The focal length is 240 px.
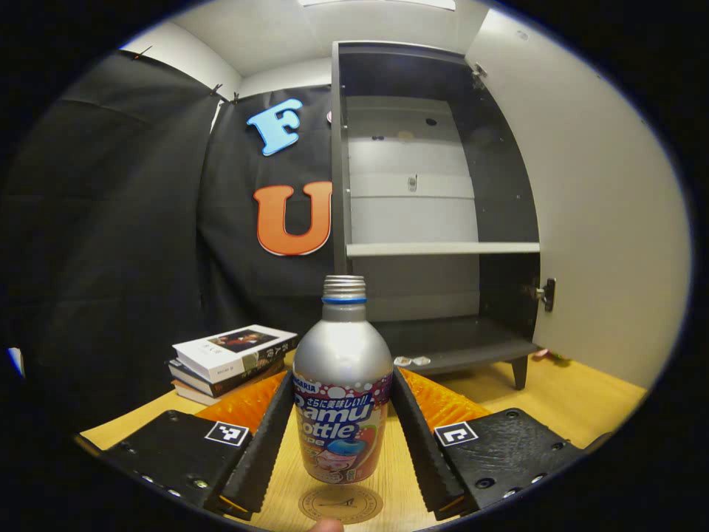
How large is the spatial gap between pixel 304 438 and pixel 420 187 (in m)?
0.59

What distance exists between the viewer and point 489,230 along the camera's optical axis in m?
0.49

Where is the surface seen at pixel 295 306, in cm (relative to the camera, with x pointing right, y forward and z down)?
(-18.9, 73.5, 14.8)

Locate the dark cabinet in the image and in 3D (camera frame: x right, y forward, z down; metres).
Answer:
(433, 207), at (0.195, 0.546, -0.165)

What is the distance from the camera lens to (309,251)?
736 millimetres

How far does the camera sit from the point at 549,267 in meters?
0.27

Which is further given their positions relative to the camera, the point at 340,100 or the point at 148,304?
the point at 148,304

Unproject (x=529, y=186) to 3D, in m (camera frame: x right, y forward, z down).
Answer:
(0.303, 0.304, -0.156)

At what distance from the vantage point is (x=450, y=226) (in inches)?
21.58

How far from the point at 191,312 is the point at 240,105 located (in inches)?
43.35

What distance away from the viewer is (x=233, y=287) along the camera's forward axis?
0.76 m

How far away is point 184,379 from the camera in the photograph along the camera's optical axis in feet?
1.04

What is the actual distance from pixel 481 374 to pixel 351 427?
460 millimetres

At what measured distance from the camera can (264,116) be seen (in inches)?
31.83

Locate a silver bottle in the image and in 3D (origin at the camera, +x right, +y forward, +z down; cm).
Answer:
(343, 384), at (-0.5, 10.4, 6.7)

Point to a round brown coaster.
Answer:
[340,505]

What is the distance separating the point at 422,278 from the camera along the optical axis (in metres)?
0.55

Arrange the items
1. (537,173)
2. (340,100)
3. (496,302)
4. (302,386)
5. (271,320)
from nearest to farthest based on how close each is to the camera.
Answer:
(302,386) → (537,173) → (340,100) → (496,302) → (271,320)

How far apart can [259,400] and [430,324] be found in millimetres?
457

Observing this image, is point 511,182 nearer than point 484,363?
No
